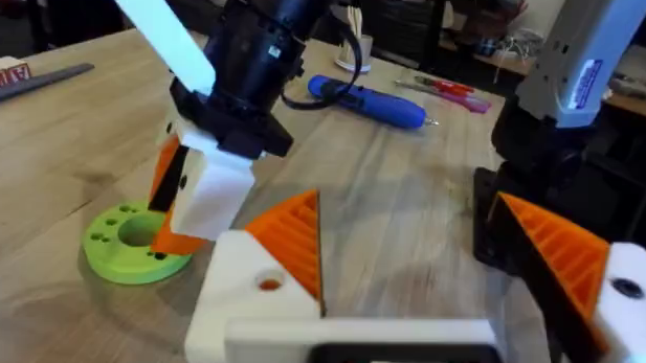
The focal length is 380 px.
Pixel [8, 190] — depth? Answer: ~0.362 m
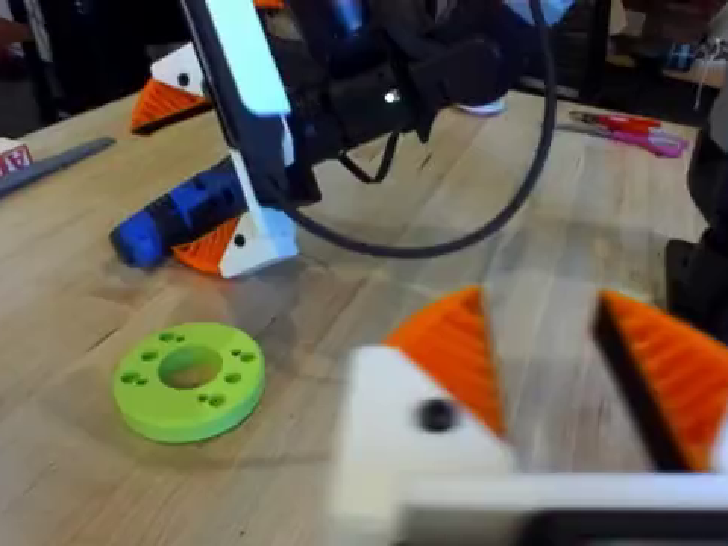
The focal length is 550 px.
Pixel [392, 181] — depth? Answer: ~0.616 m
